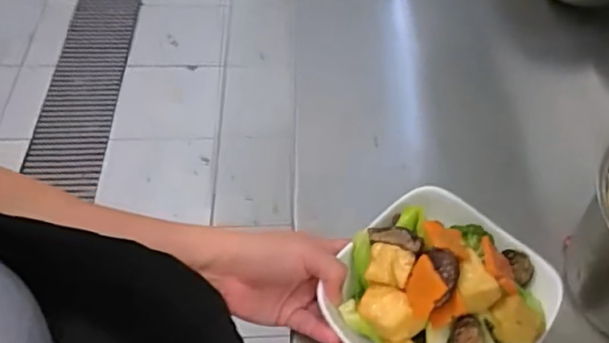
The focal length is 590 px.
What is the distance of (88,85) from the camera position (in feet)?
6.335

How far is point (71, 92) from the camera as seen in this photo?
6.410ft

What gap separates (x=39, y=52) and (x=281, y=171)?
88.3cm

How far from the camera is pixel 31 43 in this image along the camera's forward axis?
2020mm

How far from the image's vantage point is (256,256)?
410mm

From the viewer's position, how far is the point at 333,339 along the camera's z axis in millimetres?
407

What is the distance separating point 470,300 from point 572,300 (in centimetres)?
13.4

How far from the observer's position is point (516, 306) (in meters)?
0.390

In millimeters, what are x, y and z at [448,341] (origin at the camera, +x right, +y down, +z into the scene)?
(97, 115, 389)

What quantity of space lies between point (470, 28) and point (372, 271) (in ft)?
4.179

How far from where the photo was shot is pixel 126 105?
1.863 meters

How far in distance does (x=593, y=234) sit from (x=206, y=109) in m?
1.505

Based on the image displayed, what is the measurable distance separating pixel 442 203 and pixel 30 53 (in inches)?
73.49

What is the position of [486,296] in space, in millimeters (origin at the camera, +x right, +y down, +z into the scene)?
(120, 83, 378)

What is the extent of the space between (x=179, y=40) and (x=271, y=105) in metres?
0.415

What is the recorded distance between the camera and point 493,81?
154.2 cm

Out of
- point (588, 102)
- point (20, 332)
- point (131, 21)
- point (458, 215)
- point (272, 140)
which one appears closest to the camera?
point (20, 332)

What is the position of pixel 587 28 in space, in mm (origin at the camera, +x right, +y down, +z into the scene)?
(392, -198, 791)

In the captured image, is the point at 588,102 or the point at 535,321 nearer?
the point at 535,321

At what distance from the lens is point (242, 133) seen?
70.44 inches

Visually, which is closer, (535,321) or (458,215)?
(535,321)

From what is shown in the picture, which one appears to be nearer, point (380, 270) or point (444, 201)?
point (380, 270)

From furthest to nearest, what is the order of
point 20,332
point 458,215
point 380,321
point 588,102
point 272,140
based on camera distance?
point 272,140, point 588,102, point 458,215, point 380,321, point 20,332
